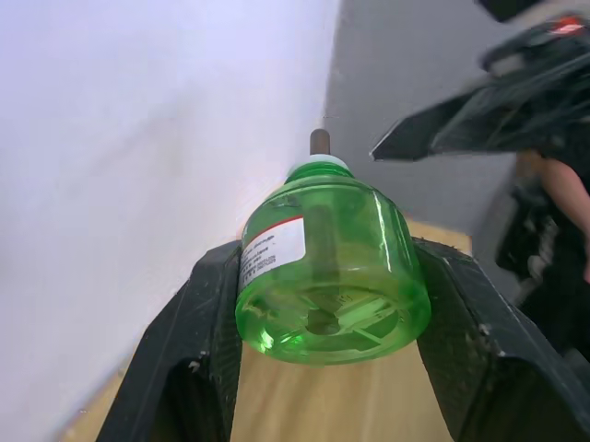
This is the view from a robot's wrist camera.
What distance is there between the surface at (104, 149) and the surface at (268, 295)?
Answer:
20 cm.
What distance is there between the surface at (123, 167) and the surface at (308, 195)?
Answer:
21 cm.
What distance is there between the surface at (317, 213) and the surface at (315, 430)?
Answer:
23 cm.
